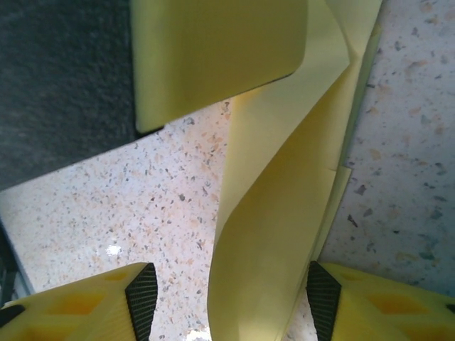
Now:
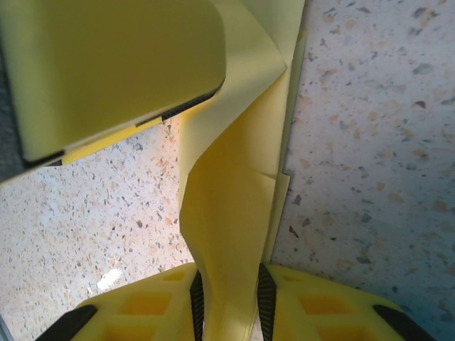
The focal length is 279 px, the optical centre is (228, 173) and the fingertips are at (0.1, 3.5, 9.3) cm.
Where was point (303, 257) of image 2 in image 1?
[360, 246]
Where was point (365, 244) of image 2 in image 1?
[431, 240]
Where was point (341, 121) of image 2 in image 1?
[423, 114]
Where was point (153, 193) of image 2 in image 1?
[201, 168]
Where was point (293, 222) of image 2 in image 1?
[353, 211]
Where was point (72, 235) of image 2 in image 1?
[107, 201]
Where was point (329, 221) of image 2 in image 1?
[394, 214]
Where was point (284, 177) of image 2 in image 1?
[344, 170]
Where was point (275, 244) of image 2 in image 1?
[330, 231]
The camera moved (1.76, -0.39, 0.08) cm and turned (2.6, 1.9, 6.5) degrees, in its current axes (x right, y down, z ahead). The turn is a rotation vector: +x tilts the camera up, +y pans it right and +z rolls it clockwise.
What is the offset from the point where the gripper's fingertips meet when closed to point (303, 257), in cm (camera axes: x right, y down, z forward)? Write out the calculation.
In image 1: (360, 246)
Lens distortion: small
Without the rotation = (360, 246) rotated by (-2.6, -1.9, -6.5) degrees = (358, 243)
Shift in x = 358 − 303 = 55 px
Pixels from centre = 358 − 228 = 130 px
Depth = (focal length × move right − pixels from centre × move ahead) / shift = (279 × 1.76 − 130 × 0.08) / 55 = (491.04 − 10.4) / 55 = 480.64 / 55 = 8.7 cm
Right of the camera = (x − centre x) × depth / focal length = (303 − 228) × 8.7 / 279 = 2.3 cm
Down from the camera = (y − centre y) × depth / focal length = (257 − 173) × 8.7 / 279 = 2.6 cm
Offset = (right, down, depth) − fingertips = (2.3, 2.6, 8.7) − (0.1, 3.5, 9.3) = (2.2, -0.9, -0.6) cm
Between the fingers? maybe
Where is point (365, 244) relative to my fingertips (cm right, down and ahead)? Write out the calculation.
In image 1: (431, 240)
Lens distortion: small
Without the rotation = (431, 240) rotated by (-2.6, -1.9, -6.5) degrees = (426, 229)
Shift in x = 426 − 365 = 61 px
Pixels from centre = 426 − 228 = 198 px
Depth = (focal length × move right − pixels from centre × move ahead) / shift = (279 × 1.76 − 198 × 0.08) / 61 = (491.04 − 15.84) / 61 = 475.2 / 61 = 7.8 cm
Right of the camera = (x − centre x) × depth / focal length = (365 − 228) × 7.8 / 279 = 3.8 cm
Down from the camera = (y − centre y) × depth / focal length = (244 − 173) × 7.8 / 279 = 2.0 cm
Offset = (right, down, depth) − fingertips = (3.8, 2.0, 7.8) − (0.1, 3.5, 9.3) = (3.7, -1.5, -1.5) cm
Between the fingers? no
